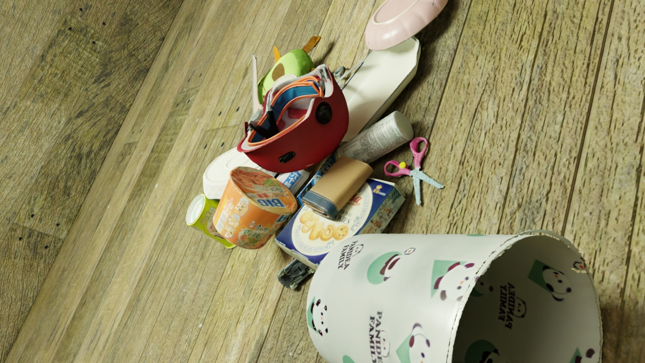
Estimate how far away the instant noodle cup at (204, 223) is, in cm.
110.8
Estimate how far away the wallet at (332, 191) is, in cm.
80.2
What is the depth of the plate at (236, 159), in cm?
108.5
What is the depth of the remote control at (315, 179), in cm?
94.2
